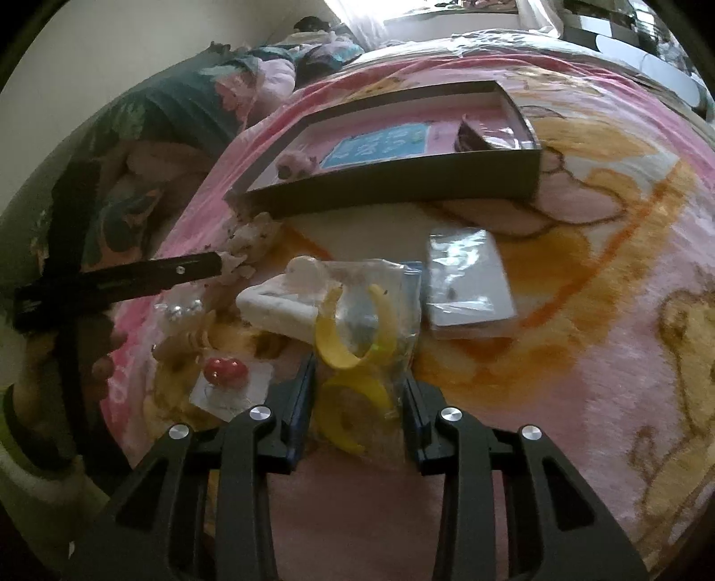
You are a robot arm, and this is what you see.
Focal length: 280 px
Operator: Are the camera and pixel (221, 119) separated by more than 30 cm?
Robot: yes
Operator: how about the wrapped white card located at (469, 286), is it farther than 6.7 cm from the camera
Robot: yes
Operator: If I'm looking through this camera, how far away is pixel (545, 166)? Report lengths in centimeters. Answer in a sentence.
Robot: From where the picture was taken, pixel (545, 166) is about 17.6 cm away.
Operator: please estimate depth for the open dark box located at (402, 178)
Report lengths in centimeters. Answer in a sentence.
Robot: The distance between the lens and the open dark box located at (402, 178) is 18.5 cm.
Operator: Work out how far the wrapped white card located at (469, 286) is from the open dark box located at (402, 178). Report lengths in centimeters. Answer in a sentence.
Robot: The vector from the wrapped white card located at (469, 286) to the open dark box located at (402, 178) has a length of 10.2 cm.
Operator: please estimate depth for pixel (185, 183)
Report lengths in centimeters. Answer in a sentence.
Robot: Looking through the camera, pixel (185, 183) is about 52.1 cm away.
